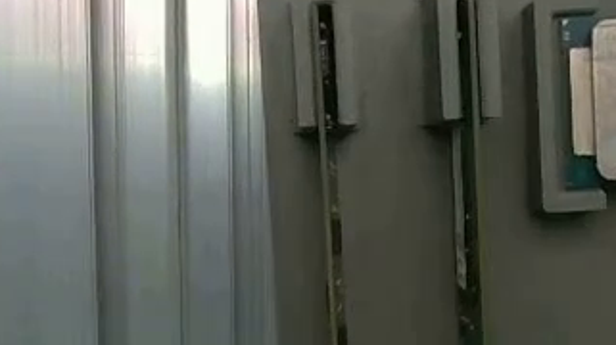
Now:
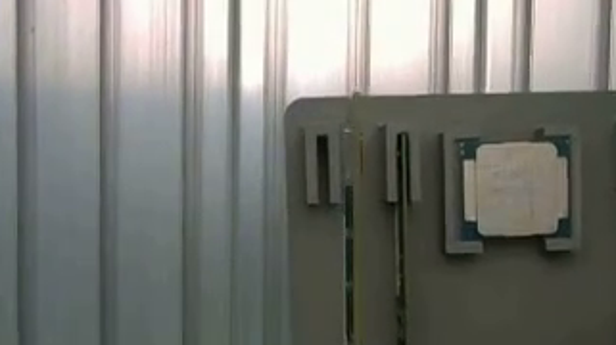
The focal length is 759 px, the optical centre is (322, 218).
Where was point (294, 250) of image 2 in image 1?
[281, 217]
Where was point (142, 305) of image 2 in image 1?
[31, 320]
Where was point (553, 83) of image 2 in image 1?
out of view
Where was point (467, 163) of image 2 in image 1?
[576, 55]
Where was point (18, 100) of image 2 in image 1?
out of view
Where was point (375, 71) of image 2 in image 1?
out of view
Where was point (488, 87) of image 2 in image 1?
out of view
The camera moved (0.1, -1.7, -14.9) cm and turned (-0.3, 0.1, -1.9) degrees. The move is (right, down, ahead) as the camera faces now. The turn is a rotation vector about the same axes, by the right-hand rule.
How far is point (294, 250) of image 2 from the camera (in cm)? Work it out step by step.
Same point in image 1: (281, 217)
Lens distortion: small
Without the rotation = (281, 217) rotated by (0.3, -0.1, 1.9) degrees = (280, 212)
Disparity in y = 212 - 250 = -38 px
Pixels from centre = 212 - 218 = -6 px
Depth = (focal length * move down - pixels from centre * move ahead) / disparity = (759 * (-1.7) - (-6) * (-14.9)) / (-38) = (-1290.3 - 89.4) / (-38) = -1379.7 / (-38) = 36.3 cm
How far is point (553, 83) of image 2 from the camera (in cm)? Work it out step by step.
Same point in image 1: out of view, so can't triangulate
Depth by eye ~ 36.6 cm
